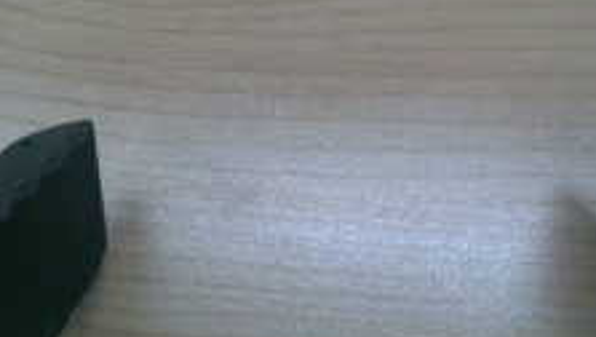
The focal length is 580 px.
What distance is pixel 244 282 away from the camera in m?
0.102

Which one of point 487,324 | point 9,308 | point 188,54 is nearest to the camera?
point 9,308

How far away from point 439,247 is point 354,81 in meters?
0.036

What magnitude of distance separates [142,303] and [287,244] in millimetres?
26

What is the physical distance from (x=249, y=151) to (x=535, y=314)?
5.7 centimetres

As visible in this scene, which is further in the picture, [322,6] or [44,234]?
[322,6]

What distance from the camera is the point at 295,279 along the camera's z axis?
102 millimetres

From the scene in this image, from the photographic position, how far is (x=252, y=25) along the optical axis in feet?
0.399

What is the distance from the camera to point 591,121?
11.2 centimetres

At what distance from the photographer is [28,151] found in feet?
0.248

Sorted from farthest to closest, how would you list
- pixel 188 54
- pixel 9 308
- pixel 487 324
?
pixel 188 54
pixel 487 324
pixel 9 308

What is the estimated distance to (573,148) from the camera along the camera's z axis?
11.0cm

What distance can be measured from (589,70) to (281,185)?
0.220ft

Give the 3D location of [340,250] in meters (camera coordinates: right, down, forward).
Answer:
(0.008, 0.014, 0.104)

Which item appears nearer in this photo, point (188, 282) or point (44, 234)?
point (44, 234)

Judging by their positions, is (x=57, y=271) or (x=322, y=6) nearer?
(x=57, y=271)

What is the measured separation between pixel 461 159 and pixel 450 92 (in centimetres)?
1.4

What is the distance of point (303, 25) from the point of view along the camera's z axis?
0.398ft

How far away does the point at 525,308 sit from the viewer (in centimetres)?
9.9

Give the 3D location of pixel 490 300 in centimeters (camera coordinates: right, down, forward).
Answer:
(3.3, 2.2, 10.0)

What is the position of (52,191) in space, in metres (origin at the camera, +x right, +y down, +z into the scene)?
(-0.029, 0.003, 0.071)

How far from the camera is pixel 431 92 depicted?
115mm

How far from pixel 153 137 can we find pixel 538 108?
7.5cm
